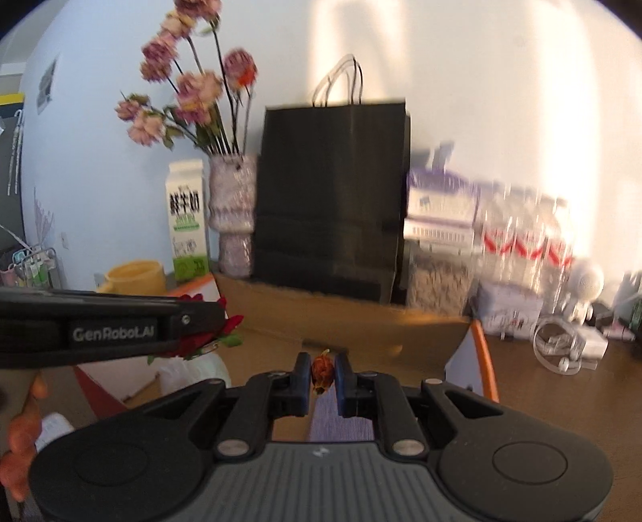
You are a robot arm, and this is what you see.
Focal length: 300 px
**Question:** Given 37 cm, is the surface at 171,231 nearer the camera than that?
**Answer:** nope

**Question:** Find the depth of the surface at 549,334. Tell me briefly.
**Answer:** Somewhere near 37.1 cm.

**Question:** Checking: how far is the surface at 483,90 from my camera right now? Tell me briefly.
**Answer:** Roughly 38.9 cm from the viewpoint.

